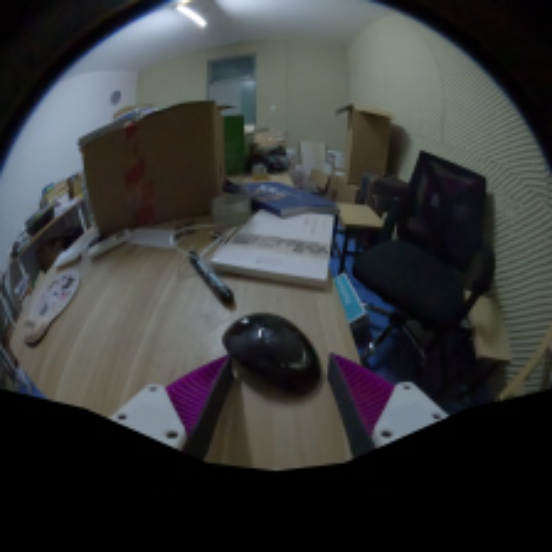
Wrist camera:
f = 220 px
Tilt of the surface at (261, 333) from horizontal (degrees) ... 6
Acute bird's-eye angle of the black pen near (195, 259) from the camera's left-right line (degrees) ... 51
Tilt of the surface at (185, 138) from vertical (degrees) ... 1
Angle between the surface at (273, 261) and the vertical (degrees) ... 88
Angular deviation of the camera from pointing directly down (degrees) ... 53
